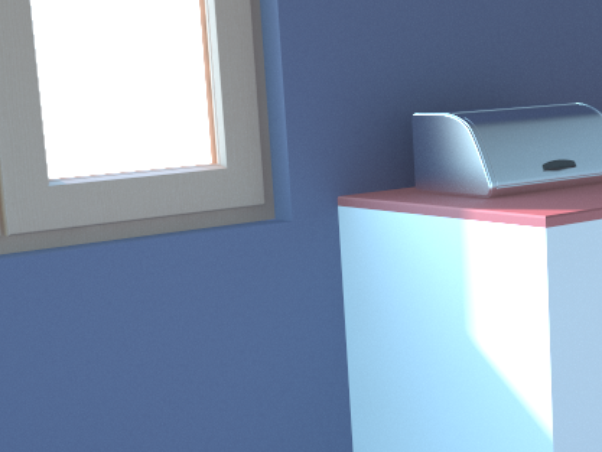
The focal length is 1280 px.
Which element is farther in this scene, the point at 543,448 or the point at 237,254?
the point at 237,254

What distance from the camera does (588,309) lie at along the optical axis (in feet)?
6.85

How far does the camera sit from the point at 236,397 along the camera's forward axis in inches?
96.0

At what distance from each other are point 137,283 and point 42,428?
30 centimetres

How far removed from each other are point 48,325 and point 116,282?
0.14m

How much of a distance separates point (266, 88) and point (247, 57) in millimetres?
81

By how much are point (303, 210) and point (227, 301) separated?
9.2 inches

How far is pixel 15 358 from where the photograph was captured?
7.25 feet

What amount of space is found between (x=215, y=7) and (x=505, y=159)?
23.7 inches

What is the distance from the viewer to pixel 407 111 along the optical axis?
260cm

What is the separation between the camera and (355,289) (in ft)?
8.24

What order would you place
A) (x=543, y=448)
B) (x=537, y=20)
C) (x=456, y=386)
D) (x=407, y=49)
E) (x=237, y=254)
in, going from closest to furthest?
(x=543, y=448) < (x=456, y=386) < (x=237, y=254) < (x=407, y=49) < (x=537, y=20)

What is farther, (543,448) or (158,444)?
(158,444)

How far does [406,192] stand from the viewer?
2520 millimetres

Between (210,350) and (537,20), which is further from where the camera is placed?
(537,20)

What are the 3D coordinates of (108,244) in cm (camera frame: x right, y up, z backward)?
(-33, -3, -229)

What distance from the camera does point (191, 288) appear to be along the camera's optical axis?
2374mm

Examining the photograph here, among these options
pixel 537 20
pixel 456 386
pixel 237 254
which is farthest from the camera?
pixel 537 20

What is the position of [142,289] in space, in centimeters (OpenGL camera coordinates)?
(-28, -11, -232)

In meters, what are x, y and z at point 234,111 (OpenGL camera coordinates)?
(-0.12, 0.21, -2.44)

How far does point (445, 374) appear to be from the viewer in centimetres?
230

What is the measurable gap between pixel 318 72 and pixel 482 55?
415 millimetres

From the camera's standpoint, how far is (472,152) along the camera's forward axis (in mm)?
2344
